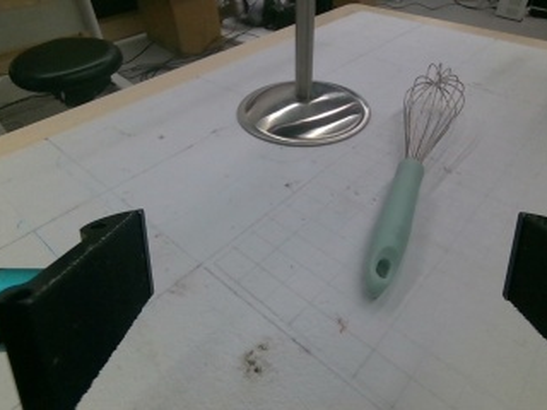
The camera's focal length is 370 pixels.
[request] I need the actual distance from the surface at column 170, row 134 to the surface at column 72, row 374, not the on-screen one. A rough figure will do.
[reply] 36 cm
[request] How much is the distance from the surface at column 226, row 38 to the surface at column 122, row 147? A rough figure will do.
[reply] 207 cm
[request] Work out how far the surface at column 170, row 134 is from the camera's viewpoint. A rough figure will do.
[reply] 40 cm
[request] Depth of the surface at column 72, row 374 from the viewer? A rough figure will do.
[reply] 6 cm
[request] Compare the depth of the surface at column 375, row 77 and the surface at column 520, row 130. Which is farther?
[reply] The surface at column 375, row 77
